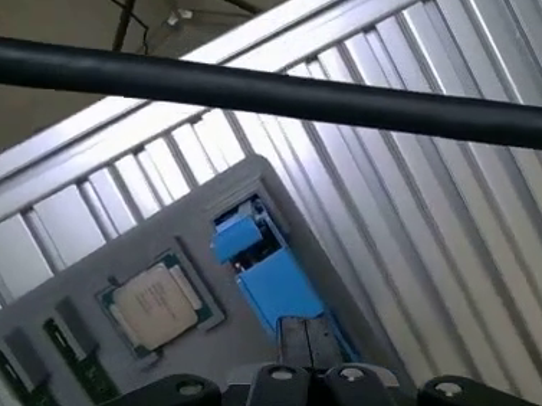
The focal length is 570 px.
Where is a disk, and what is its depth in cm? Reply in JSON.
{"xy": [271, 284], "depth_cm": 18.9}
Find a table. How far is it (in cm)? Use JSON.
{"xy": [521, 225], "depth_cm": 35.2}
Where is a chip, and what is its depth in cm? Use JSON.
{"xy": [154, 304], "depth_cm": 33.2}
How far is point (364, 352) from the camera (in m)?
0.350
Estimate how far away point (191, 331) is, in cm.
34.5
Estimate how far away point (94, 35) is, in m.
1.202
